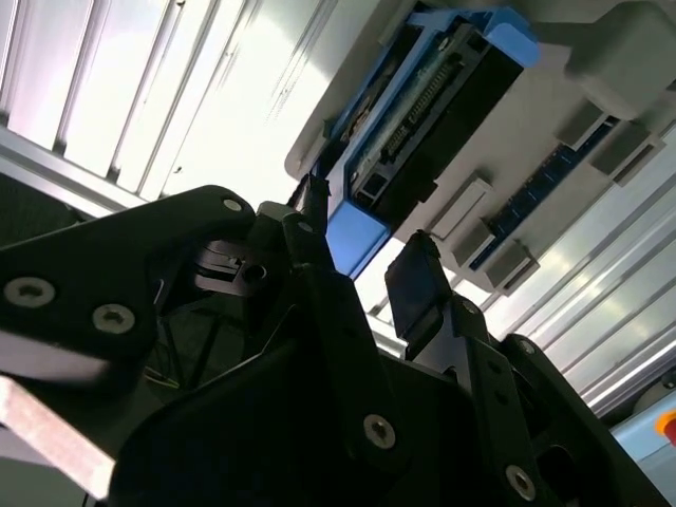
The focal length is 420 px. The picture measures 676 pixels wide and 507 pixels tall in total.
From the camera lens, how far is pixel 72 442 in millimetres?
58

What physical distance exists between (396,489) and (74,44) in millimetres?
323

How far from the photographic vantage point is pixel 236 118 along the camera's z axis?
0.293m

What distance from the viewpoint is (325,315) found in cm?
8.1

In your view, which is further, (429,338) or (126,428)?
(429,338)

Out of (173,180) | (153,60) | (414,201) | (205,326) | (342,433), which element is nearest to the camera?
(342,433)

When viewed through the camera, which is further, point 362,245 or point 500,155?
point 500,155

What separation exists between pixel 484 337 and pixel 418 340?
0.018 meters

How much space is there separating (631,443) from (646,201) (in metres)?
0.243

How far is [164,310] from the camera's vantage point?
9.3cm

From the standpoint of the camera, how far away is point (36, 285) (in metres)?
0.063

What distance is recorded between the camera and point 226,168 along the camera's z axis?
0.312 metres

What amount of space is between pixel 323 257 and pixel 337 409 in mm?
47

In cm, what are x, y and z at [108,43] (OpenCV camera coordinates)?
(-14.8, -13.5, 26.9)

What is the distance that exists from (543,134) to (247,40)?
0.681 ft

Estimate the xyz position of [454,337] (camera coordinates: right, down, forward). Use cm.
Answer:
(2.9, 2.1, 10.4)

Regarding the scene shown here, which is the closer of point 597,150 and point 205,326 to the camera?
point 597,150

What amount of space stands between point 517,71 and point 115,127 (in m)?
0.273

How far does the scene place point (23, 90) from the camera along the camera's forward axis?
284 mm

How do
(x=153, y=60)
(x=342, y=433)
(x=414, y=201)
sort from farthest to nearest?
(x=153, y=60) > (x=414, y=201) > (x=342, y=433)

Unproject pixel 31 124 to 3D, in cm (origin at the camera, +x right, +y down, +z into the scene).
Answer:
(-21.7, -9.1, 29.5)

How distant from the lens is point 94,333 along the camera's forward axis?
60 mm

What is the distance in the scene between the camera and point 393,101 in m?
0.166
